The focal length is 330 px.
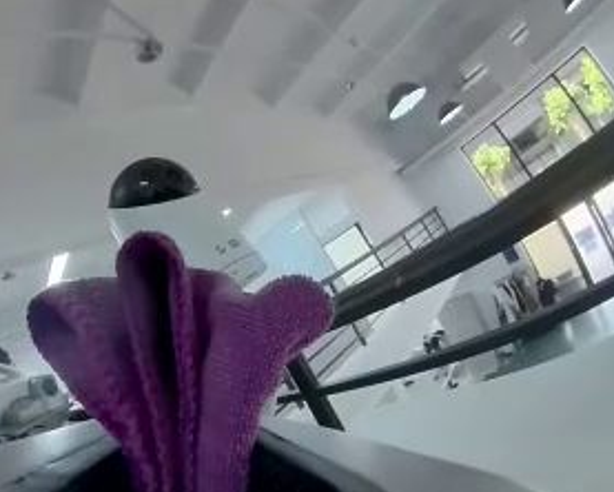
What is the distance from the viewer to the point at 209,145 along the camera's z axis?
12.109 feet

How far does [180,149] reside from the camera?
335.1 centimetres

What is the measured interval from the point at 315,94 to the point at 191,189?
5.638m

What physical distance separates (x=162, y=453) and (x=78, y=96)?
133.95 inches

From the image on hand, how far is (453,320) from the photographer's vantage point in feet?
25.072

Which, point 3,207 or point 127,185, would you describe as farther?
point 3,207

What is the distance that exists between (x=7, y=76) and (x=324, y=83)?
4.433m

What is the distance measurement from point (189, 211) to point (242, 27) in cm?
396.6

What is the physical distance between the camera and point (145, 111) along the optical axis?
124.33 inches

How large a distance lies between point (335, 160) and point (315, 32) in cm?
206.7

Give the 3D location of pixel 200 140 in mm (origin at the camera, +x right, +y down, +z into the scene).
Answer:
(-1164, -1225, 3604)

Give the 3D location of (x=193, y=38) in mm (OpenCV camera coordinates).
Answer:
(-1047, -2190, 3040)

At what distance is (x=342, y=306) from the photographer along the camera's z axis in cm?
88.1

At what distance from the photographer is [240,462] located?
0.234 ft

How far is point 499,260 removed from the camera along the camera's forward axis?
7.321m

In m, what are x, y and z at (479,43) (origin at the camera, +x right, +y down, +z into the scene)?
(3.357, -3.592, 5.714)

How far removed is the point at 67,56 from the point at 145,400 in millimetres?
3213

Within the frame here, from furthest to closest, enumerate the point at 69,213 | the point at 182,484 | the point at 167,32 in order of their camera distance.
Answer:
the point at 167,32 > the point at 69,213 > the point at 182,484

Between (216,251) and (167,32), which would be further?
(167,32)

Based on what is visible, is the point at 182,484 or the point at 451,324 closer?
the point at 182,484

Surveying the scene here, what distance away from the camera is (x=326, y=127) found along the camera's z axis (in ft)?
19.200

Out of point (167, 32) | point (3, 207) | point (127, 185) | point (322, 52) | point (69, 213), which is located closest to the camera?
point (127, 185)

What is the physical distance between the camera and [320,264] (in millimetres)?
6374
